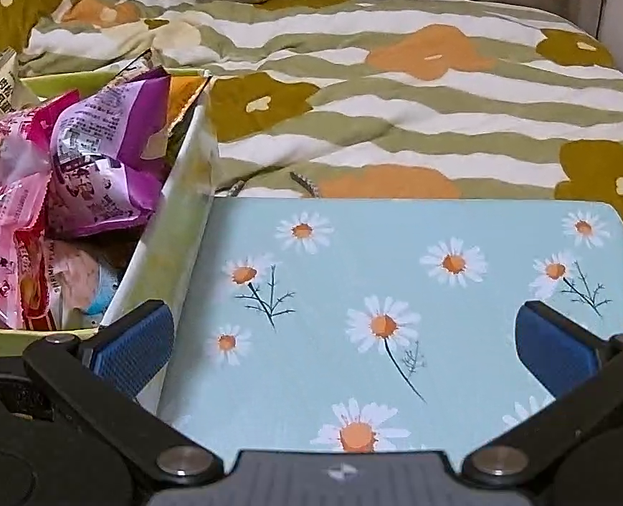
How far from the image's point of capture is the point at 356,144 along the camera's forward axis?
2.866ft

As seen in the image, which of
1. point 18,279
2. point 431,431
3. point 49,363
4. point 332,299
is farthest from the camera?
point 332,299

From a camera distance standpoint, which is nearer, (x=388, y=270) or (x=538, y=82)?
(x=388, y=270)

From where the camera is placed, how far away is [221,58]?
110.7 cm

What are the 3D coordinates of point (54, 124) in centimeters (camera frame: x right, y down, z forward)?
(-18.5, -8.6, 34.1)

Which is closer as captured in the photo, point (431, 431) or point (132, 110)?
point (132, 110)

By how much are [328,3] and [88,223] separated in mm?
1160

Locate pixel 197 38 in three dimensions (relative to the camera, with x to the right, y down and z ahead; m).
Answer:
(-0.262, -0.476, 1.115)

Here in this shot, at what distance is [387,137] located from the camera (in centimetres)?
89.1

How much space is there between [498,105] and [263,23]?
58.2 centimetres

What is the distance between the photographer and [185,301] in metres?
0.445

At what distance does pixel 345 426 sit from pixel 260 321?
11.4 centimetres

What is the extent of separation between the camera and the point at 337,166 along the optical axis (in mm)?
840

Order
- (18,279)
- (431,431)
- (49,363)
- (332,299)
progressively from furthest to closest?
(332,299) > (431,431) > (18,279) > (49,363)

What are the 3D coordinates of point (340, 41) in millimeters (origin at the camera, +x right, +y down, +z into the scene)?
(62, -464, 1108)

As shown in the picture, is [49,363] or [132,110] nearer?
[49,363]

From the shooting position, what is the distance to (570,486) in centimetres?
5.2

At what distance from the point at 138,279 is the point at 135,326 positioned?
0.200 meters

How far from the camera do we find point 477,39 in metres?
1.083

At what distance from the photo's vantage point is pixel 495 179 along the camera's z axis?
0.804 m

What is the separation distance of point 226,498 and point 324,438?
32.1 cm

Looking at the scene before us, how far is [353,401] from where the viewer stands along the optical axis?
1.240 ft

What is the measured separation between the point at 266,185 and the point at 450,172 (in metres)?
0.293
